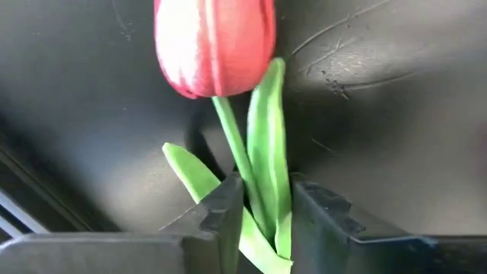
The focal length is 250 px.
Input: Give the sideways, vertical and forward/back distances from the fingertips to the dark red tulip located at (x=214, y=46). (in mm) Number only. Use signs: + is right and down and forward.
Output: (-18, -56, -28)
